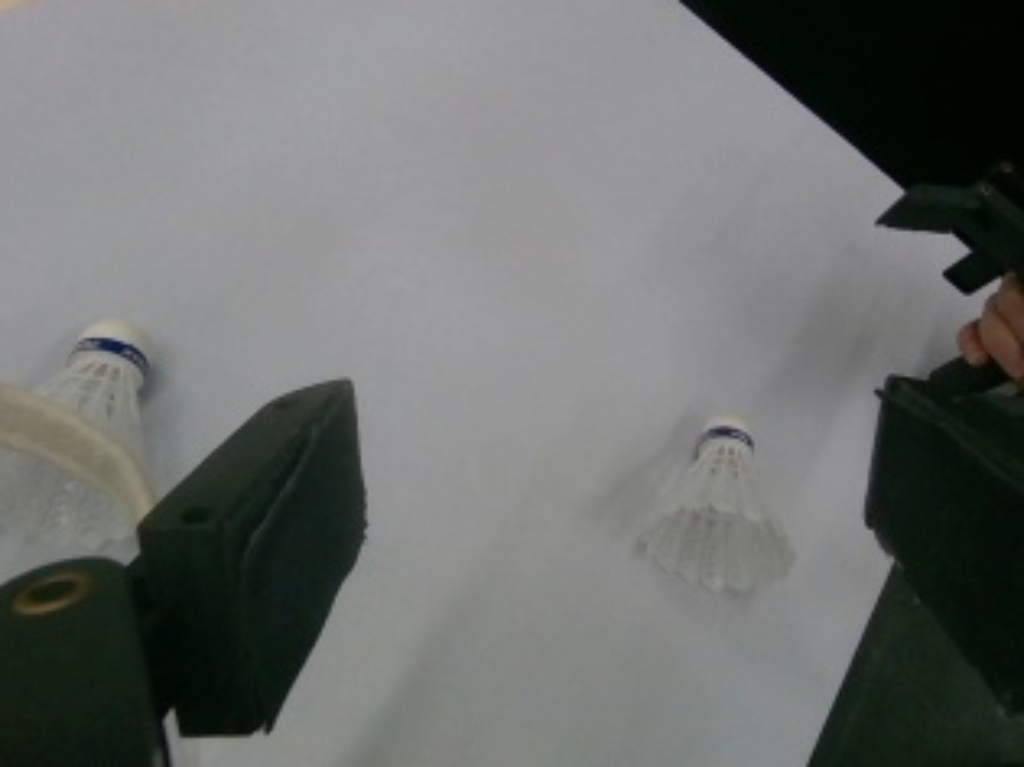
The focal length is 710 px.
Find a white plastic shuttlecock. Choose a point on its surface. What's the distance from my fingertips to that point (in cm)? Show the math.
Where the fingertips would meet: at (607, 424), depth ~ 11.4 cm
White plastic shuttlecock: at (716, 541), depth ~ 33.5 cm
Forward = object depth - fingertip depth = 33.5 - 11.4 = 22.1 cm
Right of the fingertips ~ 7.1 cm
Down from the fingertips ~ 7.0 cm
Total distance = sqrt(forward**2 + right**2 + down**2) = sqrt(22.1**2 + 7.1**2 + 7.0**2) = 24.2 cm
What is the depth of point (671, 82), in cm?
45.1
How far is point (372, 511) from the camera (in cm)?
29.1
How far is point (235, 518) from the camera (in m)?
0.066
